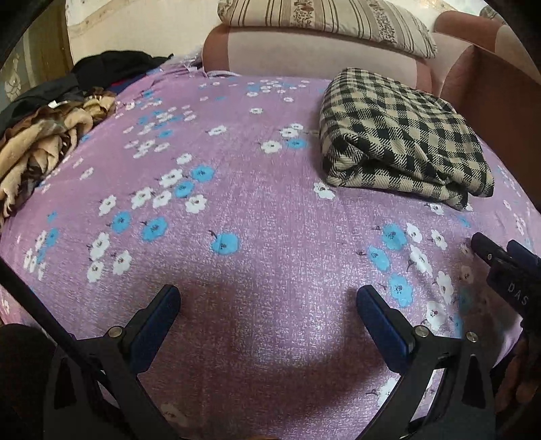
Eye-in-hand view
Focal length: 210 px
checking depth order, the spot at pixel (346, 256) or the purple floral bedspread at (271, 210) nearer the camera? the spot at pixel (346, 256)
How much deeper does the spot at pixel (196, 68) sit in the image than the spot at pixel (431, 123) in inches? about 12.5 inches
Could you check if the spot at pixel (211, 292) is closer to the camera than 7.1 inches? Reply YES or NO. YES
What distance is there between the spot at pixel (211, 292) and the purple floral bedspread at (271, 210) in inches? about 2.9 inches
I need to know which of the spot at pixel (255, 277) and the spot at pixel (275, 365) is farther from the camera. the spot at pixel (255, 277)
Is the spot at pixel (402, 203) out past 4.8 inches from the camera? Reply YES or NO. YES
Judging from the image, how far is the spot at pixel (431, 123) from the spot at pixel (196, 68) in inches? about 25.5 inches
